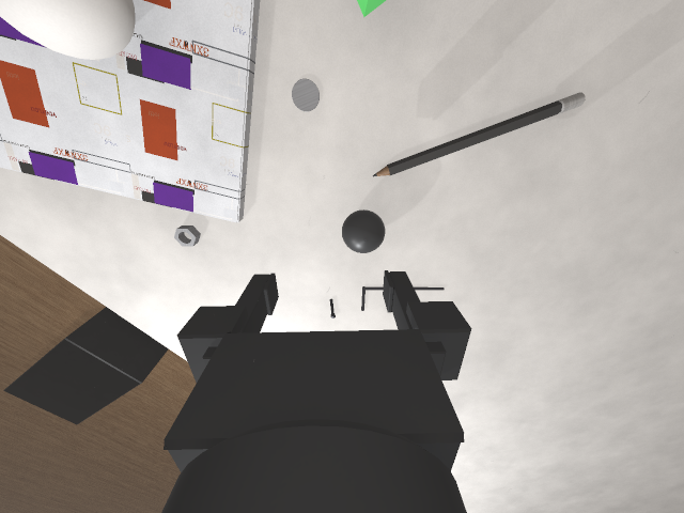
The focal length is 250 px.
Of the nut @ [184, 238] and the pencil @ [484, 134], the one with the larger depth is the nut.
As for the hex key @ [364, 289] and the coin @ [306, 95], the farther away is the hex key.
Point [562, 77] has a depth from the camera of 16.2 cm.
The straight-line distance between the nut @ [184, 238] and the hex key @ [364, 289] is 16.6 cm.
